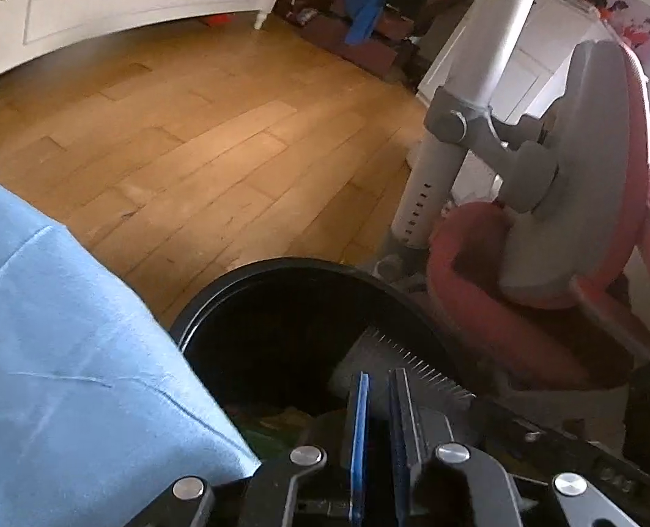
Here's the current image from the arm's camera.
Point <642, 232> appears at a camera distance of 32 cm.
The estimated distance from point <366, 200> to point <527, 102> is 116 cm.
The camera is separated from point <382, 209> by 134 cm.
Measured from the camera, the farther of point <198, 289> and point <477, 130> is point <198, 289>.
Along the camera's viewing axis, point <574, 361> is 45 cm out.
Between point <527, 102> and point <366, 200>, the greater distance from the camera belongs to point <527, 102>.
